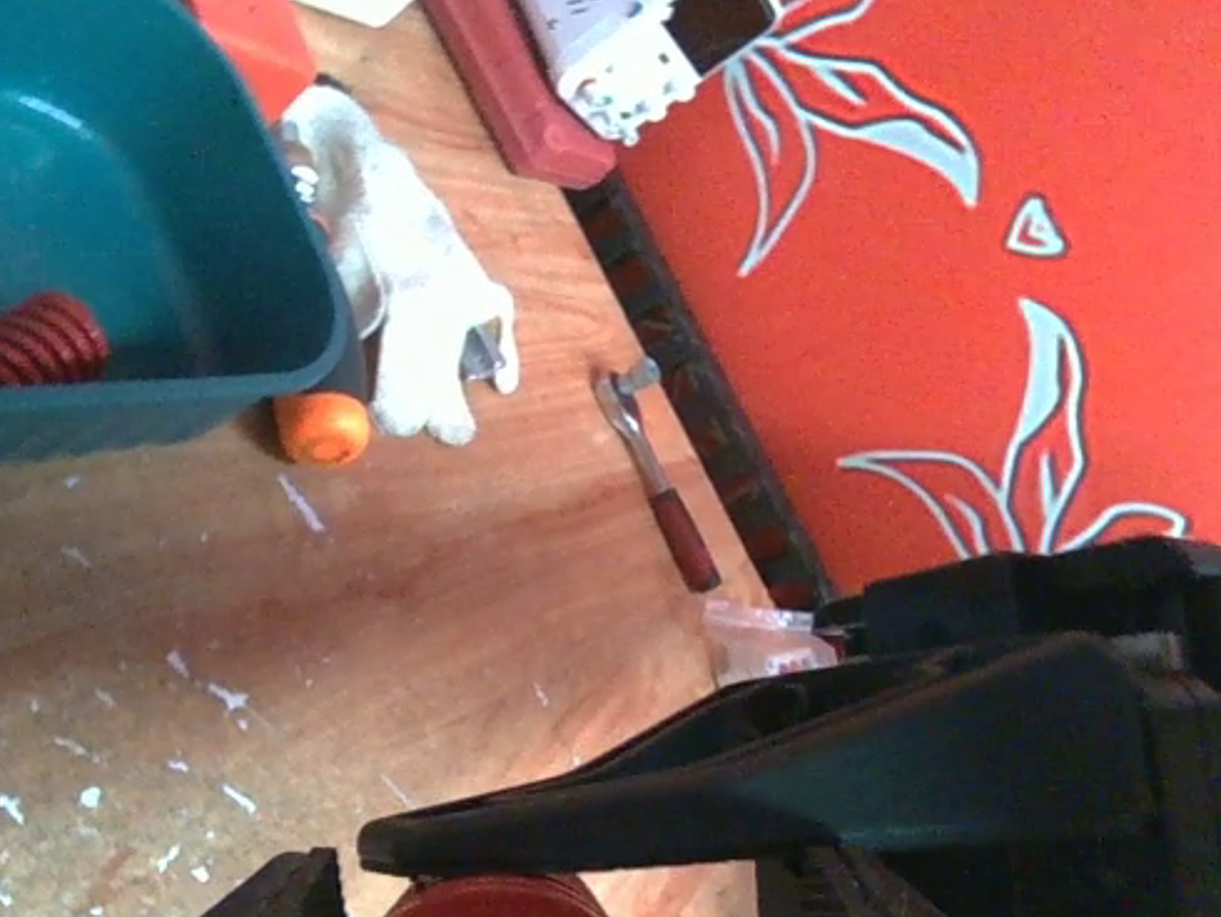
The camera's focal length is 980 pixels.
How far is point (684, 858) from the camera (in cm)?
9.3
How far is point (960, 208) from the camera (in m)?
0.664
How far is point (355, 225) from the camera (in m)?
0.435
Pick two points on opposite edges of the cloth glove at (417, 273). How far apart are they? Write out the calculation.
Real size ≈ 17.7 cm
Endpoints: (372, 120), (468, 443)
Apparent size = √((468 − 372)² + (443 − 120)²) = 337 px
